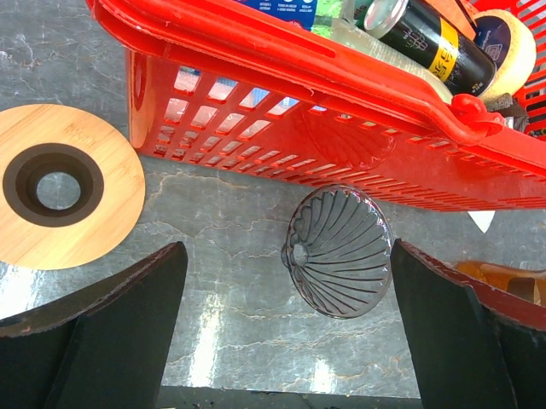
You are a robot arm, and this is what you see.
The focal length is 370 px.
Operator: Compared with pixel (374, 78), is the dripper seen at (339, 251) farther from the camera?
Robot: Yes.
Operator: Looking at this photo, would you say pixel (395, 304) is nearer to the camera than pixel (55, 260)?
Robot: No.
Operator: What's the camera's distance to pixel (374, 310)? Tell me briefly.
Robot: Pixel (374, 310) appears at a camera distance of 40.7 centimetres.
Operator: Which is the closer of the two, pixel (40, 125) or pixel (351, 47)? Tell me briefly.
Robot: Between pixel (40, 125) and pixel (351, 47), the one that comes first in depth is pixel (40, 125).
